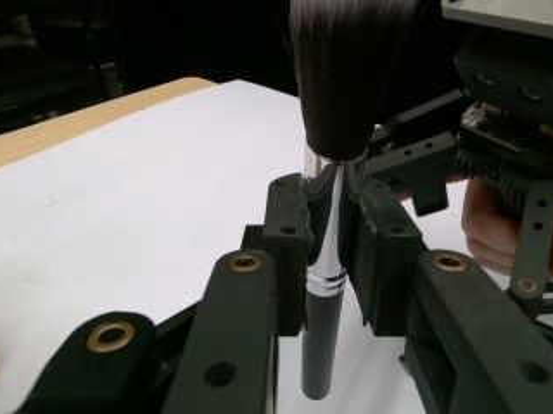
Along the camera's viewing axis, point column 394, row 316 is 83 mm out.
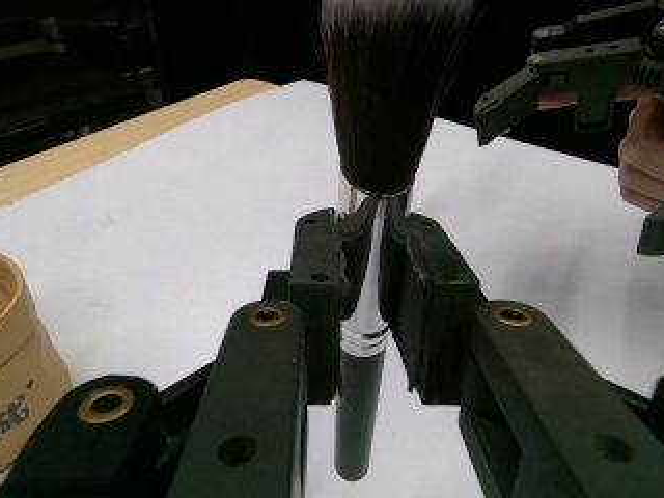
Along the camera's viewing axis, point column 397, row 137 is 77 mm out.
